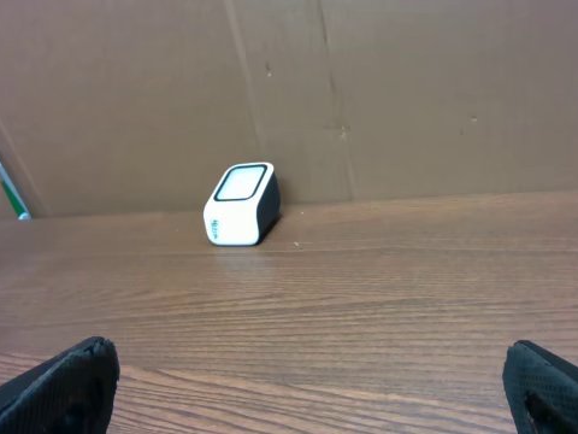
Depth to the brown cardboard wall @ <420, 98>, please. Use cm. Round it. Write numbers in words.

fifty-five centimetres

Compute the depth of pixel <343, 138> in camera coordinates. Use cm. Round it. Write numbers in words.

sixty-two centimetres

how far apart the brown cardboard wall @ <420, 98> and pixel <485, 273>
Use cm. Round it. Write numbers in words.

twenty-eight centimetres

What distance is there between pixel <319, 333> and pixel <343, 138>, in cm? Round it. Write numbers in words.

thirty-four centimetres

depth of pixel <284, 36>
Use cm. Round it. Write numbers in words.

fifty-eight centimetres

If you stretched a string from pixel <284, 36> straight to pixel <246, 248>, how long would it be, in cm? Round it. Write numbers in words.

thirty-two centimetres

